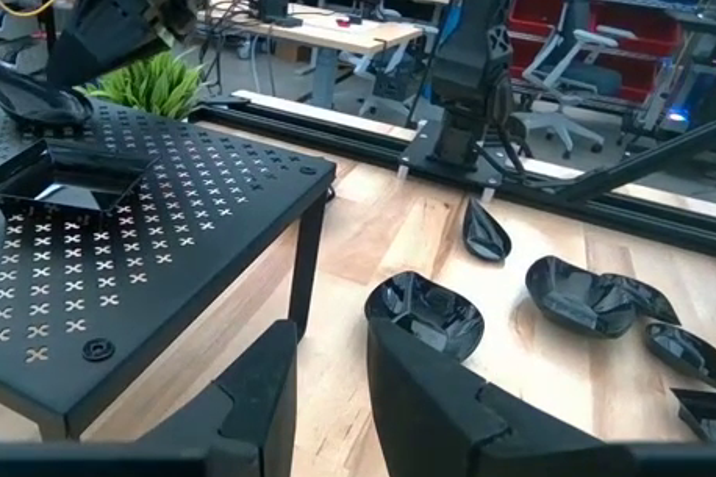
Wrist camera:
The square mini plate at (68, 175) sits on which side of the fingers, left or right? left
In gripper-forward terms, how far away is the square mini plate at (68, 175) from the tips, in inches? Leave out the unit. 6.0
